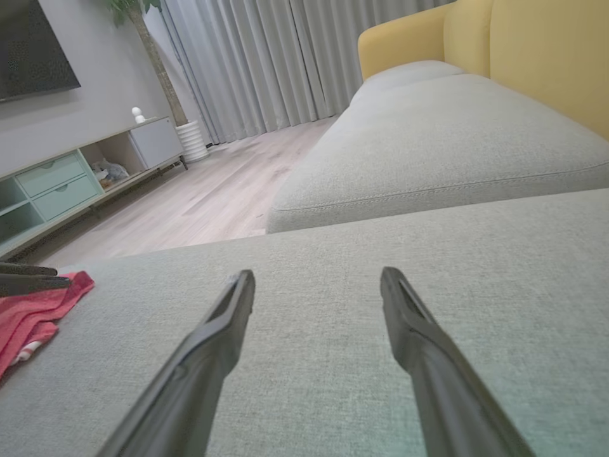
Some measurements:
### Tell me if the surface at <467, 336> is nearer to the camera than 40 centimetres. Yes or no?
Yes.

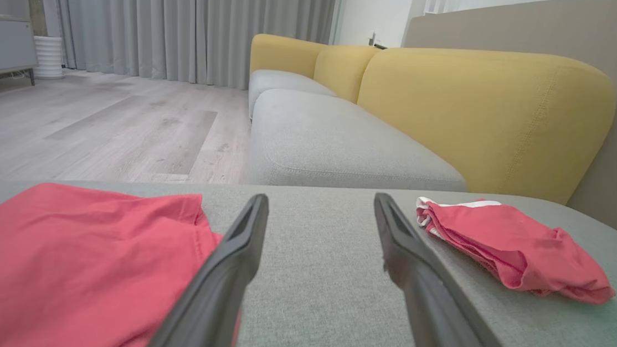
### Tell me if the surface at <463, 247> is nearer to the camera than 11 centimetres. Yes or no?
No.

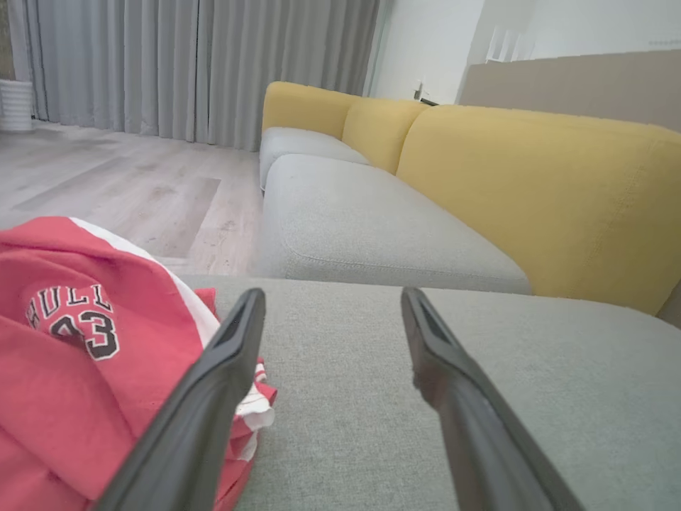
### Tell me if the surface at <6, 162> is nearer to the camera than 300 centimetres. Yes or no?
Yes.

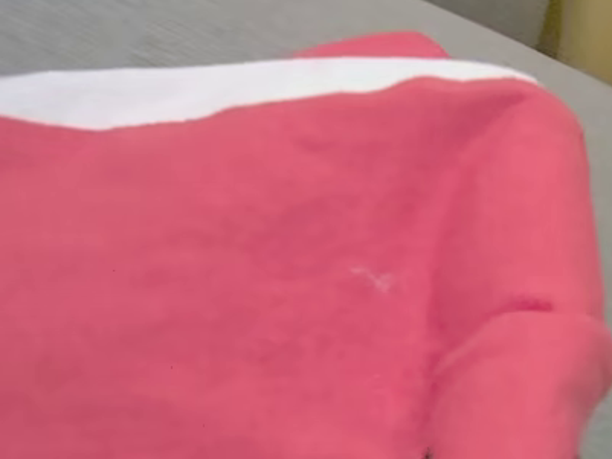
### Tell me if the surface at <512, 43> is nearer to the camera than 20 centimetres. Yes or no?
No.

